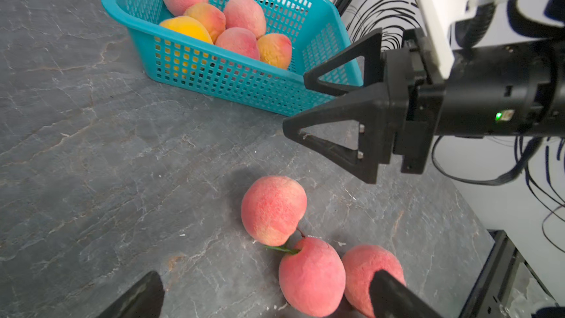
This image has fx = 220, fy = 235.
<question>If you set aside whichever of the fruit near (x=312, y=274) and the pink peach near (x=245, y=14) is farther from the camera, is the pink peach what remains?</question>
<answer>No.</answer>
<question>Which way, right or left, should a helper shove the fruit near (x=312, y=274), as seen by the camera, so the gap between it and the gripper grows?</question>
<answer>Right.</answer>
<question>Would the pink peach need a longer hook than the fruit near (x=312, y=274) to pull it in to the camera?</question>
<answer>Yes.</answer>
